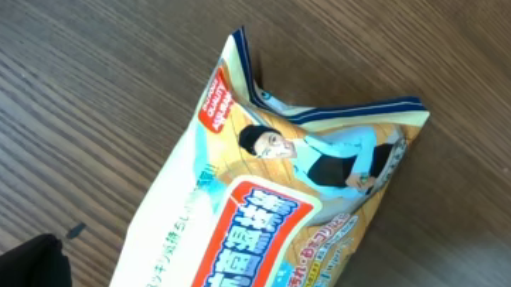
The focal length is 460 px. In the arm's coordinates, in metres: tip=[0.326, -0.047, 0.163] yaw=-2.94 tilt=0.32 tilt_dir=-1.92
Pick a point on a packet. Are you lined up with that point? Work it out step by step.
Packet: at (258, 208)
Spot straight below the gripper: (251, 122)
Gap right in the image ≈ 0.005 m
Gap up in the image ≈ -0.055 m
Image right, in the arm's axes = (cos(yaw), sin(yaw)) = (cos(-2.94), sin(-2.94)) = (-0.980, -0.200)
Image up, in the arm's axes = (-sin(yaw), cos(yaw)) = (0.200, -0.980)
Move = gap right × image right + gap up × image up = 0.005 × (-0.980, -0.200) + (-0.055) × (0.200, -0.980) = (-0.016, 0.053) m
Goal = tip + move = (0.326, -0.047) + (-0.016, 0.053) = (0.310, 0.006) m
Distance to move = √((-0.016)² + 0.053²) = 0.055 m
Lined up (within 0.02 m)? 0.055 ≥ 0.02, so no
